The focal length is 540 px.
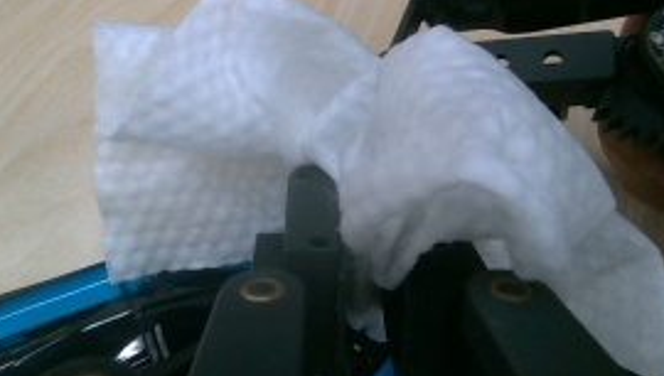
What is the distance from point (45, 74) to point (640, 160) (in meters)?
0.152

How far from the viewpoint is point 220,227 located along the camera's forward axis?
0.363ft

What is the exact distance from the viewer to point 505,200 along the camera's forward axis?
79 mm

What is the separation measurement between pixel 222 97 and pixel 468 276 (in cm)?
5.6

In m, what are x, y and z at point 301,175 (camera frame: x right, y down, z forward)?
(-0.005, -0.002, 0.093)

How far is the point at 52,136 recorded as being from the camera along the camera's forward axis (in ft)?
0.450

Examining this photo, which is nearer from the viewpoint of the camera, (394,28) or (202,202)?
(202,202)

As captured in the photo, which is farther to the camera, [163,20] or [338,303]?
[163,20]

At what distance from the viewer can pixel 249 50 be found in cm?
10.4

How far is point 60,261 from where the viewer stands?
0.411 feet

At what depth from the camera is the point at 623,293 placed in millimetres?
92

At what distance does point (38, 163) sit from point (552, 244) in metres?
0.121

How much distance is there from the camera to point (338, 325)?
7.6 cm

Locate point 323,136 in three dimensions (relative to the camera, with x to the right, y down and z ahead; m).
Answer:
(-0.002, -0.009, 0.095)

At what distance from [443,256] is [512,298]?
0.045ft

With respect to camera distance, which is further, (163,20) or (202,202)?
(163,20)

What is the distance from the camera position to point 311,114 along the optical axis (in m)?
0.097

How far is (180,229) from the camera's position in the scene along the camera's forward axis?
0.357 feet

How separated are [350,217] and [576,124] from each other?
0.142 m

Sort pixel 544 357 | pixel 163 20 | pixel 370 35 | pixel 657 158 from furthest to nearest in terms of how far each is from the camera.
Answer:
1. pixel 370 35
2. pixel 163 20
3. pixel 657 158
4. pixel 544 357

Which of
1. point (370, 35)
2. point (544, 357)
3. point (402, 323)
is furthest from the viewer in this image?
point (370, 35)

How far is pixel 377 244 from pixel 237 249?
0.039 metres

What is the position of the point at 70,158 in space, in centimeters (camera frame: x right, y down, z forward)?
(-6.9, -0.8, 13.6)
